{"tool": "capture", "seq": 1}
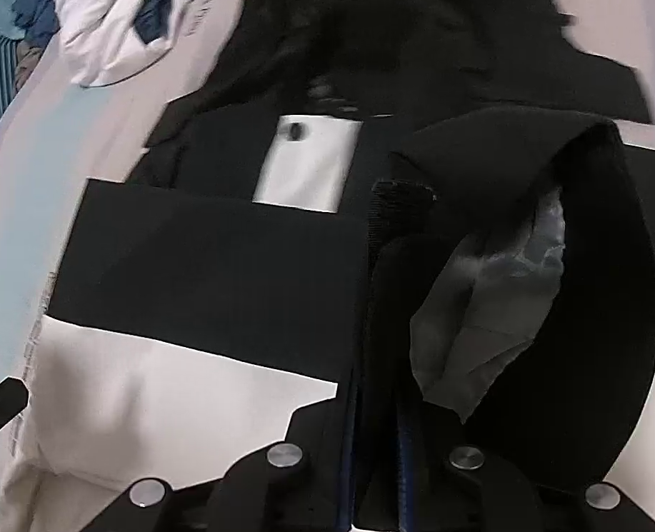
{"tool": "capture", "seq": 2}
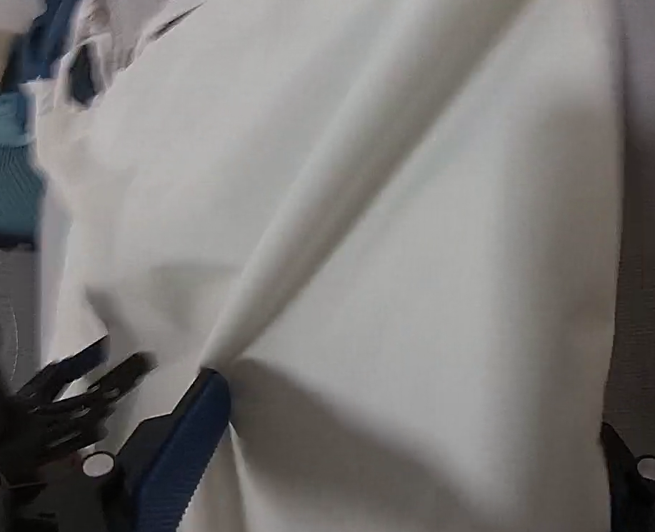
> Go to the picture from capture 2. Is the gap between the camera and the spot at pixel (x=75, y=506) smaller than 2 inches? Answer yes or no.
no
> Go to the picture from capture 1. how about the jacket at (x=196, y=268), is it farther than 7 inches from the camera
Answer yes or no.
yes
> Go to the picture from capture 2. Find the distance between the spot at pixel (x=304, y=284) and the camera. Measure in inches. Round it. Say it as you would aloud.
five inches
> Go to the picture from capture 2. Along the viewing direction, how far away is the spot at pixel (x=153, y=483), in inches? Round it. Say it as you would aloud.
three inches
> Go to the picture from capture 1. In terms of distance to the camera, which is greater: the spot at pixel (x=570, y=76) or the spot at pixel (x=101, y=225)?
the spot at pixel (x=101, y=225)
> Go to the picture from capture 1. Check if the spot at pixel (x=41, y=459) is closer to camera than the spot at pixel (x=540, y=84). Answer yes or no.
no
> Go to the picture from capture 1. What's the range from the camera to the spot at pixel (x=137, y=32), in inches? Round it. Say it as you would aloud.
seventeen inches
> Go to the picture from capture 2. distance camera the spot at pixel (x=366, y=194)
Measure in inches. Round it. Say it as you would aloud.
five inches
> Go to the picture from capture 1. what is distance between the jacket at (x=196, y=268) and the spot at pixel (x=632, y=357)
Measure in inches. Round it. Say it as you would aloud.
eleven inches
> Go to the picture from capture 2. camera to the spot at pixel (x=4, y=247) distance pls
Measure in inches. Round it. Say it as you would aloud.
thirty-three inches
